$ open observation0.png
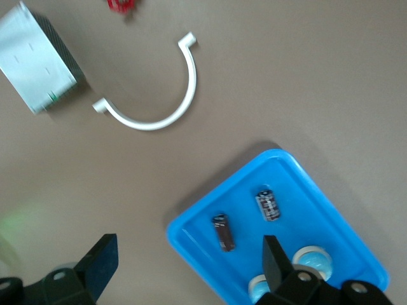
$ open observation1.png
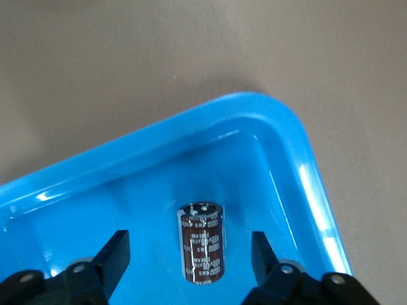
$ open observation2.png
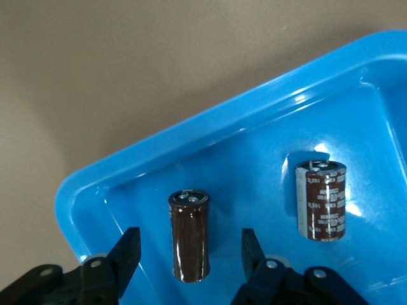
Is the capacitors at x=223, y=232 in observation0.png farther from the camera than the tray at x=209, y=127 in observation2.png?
Yes.
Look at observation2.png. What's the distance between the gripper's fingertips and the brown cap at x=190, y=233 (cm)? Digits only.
1.0
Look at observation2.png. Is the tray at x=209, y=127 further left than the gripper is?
No.
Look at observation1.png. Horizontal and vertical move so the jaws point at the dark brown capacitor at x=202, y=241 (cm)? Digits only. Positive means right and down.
[0.9, -1.0]
